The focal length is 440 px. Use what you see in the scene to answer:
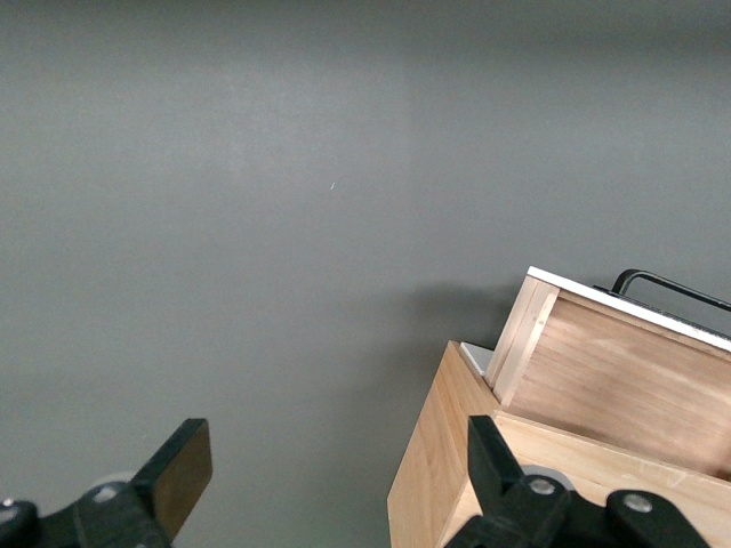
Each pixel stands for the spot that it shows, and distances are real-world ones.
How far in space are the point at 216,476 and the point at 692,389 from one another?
0.61 meters

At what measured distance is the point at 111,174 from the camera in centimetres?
54.5

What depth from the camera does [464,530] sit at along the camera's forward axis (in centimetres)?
8.5

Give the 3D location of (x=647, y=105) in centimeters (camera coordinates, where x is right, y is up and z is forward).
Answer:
(34.3, 21.4, 54.0)

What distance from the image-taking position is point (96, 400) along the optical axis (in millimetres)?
605

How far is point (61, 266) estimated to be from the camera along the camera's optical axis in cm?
56.7

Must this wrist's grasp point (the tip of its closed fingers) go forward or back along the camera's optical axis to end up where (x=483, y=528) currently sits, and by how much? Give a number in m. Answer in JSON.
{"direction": "back", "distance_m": 0.079}

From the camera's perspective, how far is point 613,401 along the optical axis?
0.48 metres

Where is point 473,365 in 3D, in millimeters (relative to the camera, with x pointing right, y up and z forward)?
(120, -100, 510)

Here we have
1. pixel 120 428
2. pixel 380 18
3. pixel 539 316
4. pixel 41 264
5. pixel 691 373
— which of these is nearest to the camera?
pixel 539 316

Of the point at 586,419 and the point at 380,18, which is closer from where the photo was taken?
the point at 586,419

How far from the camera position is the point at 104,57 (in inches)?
20.45

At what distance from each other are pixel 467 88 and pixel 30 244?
584 millimetres

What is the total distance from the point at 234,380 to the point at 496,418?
36.5 cm

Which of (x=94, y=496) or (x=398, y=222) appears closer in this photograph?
(x=94, y=496)

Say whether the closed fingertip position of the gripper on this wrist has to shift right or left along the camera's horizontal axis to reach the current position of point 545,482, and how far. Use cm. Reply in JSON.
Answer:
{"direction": "right", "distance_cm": 5.5}

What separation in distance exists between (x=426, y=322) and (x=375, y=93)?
11.68 inches

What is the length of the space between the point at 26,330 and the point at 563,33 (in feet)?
2.55

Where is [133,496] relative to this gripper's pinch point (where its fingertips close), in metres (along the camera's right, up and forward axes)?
(-0.046, 0.010, -0.059)

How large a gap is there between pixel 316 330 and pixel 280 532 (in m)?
0.32

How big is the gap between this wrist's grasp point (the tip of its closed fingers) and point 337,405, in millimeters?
464

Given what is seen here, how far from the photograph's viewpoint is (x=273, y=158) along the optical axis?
545 mm

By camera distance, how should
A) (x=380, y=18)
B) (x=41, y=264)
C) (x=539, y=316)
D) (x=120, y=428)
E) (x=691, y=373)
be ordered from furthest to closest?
(x=120, y=428), (x=41, y=264), (x=380, y=18), (x=691, y=373), (x=539, y=316)

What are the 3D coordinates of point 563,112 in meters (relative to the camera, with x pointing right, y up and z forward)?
(0.239, 0.205, 0.540)

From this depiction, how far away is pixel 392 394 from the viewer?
61.1 centimetres

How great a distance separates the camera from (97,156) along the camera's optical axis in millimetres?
541

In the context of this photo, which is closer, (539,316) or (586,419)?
(539,316)
